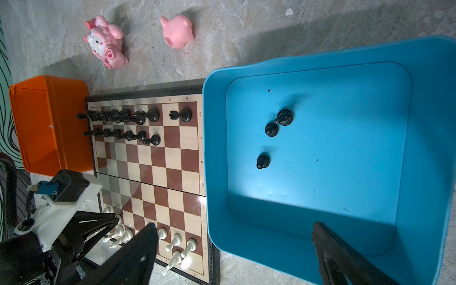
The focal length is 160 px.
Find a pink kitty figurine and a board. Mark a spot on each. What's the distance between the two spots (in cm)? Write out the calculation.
Pink kitty figurine: at (103, 38), depth ≈ 24.4 cm
Board: at (151, 177), depth ≈ 26.8 cm
Offset across the image ≈ 21.3 cm
Depth offset = 26.8 − 24.4 = 2.4 cm
Distance = √(offset across the image² + depth offset²) = √(21.3² + 2.4²) = 21.4 cm
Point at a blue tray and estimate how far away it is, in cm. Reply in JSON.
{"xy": [360, 171], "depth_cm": 16.4}
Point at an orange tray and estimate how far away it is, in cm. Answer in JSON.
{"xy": [60, 141], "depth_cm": 29.9}
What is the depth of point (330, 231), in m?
0.08
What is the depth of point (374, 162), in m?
0.16
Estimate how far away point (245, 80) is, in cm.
19.8
